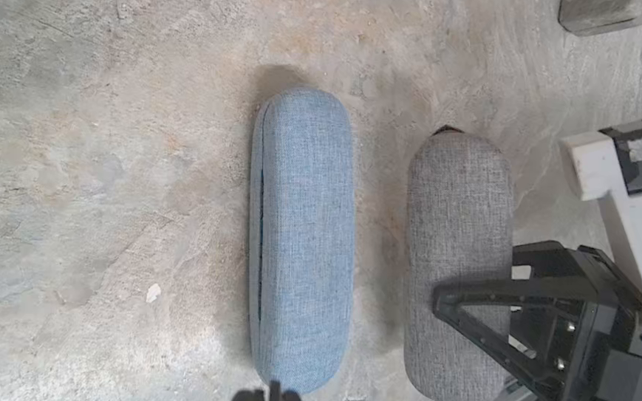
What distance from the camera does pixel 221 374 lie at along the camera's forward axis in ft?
0.935

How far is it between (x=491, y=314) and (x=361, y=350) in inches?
3.69

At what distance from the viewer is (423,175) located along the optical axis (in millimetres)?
307

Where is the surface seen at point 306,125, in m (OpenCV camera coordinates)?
(-0.009, -0.039, 0.266)

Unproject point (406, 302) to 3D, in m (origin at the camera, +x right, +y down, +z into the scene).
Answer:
(0.051, 0.057, 0.327)

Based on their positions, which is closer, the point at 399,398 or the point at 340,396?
the point at 340,396

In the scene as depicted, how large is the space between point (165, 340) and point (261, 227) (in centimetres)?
7.3

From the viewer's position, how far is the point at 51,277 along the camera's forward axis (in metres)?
0.223

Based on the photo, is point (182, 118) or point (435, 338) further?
point (435, 338)

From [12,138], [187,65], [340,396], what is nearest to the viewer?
[12,138]

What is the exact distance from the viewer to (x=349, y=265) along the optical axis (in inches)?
11.54

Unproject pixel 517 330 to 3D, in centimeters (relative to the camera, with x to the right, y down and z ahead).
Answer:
(10.8, 6.6, 30.4)

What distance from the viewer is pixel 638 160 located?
0.287m

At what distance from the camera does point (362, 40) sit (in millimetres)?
327

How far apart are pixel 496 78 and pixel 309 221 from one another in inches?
9.61

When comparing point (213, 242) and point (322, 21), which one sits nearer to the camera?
point (213, 242)

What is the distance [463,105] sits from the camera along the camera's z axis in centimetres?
40.0

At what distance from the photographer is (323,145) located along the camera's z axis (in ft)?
0.894

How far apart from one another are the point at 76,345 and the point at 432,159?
0.698 feet

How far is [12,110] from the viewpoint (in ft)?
0.666

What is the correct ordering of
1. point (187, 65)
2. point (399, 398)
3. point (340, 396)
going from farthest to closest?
point (399, 398)
point (340, 396)
point (187, 65)

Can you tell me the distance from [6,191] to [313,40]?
7.37 inches

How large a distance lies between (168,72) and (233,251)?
100 millimetres
